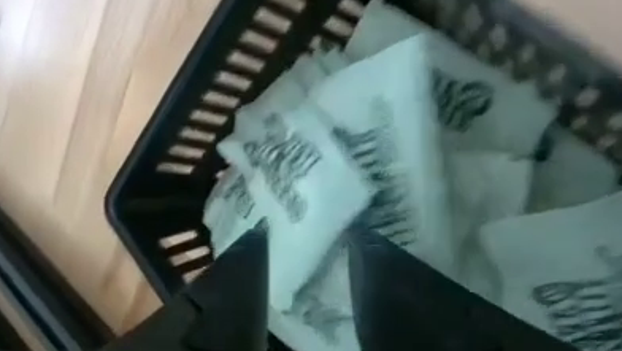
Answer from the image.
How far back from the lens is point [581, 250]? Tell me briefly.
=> Its depth is about 115 mm.
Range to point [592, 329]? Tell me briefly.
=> It's 115 mm away.
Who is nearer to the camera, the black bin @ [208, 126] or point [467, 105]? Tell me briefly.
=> Point [467, 105] is closest.
